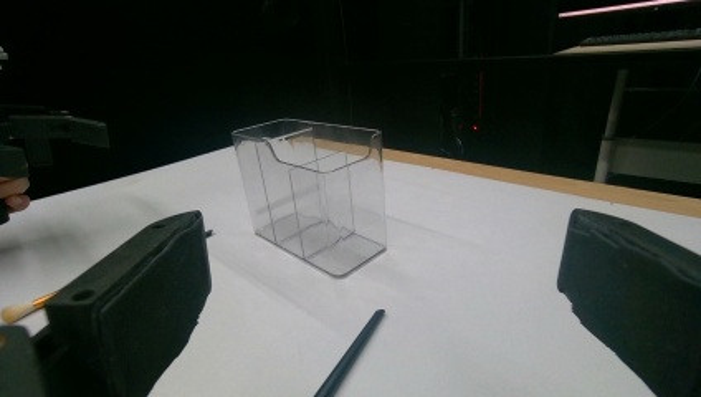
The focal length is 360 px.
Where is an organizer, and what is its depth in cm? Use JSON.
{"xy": [339, 153], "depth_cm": 30.0}
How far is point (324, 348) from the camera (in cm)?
21.1
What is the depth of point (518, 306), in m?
0.229
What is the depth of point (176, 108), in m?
0.777
